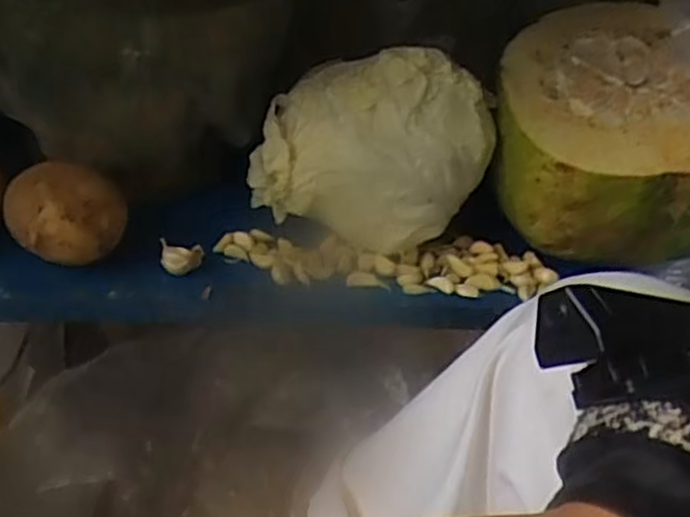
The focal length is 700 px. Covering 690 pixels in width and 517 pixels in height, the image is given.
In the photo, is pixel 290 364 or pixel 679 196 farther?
pixel 290 364

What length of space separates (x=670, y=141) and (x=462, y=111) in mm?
138

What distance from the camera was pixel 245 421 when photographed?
63.1cm

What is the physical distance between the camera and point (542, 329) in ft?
0.93

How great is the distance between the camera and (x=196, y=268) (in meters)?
0.50

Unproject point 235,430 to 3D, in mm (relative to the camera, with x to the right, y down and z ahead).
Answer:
(-99, 156, 629)

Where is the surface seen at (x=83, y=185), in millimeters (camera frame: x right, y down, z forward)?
(-178, -49, 465)

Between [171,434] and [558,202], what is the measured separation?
379mm

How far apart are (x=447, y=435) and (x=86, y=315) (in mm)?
251

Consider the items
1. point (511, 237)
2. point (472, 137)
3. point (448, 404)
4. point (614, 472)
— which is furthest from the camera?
point (511, 237)

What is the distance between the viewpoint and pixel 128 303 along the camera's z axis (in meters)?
0.47

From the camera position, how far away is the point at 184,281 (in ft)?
1.60

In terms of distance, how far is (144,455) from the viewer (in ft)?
1.93

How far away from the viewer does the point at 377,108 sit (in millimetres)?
476

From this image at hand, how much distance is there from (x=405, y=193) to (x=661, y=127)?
0.18 m

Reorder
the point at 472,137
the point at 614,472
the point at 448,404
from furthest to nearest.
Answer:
the point at 472,137 > the point at 448,404 > the point at 614,472

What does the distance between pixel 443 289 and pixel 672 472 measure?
0.975ft

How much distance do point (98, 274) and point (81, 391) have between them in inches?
6.44

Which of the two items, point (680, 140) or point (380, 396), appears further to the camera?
point (380, 396)

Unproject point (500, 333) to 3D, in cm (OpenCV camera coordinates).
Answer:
(8.7, 4.2, 40.0)

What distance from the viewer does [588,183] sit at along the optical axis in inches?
18.85

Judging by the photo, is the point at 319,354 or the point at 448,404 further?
the point at 319,354

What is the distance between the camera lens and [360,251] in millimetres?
535
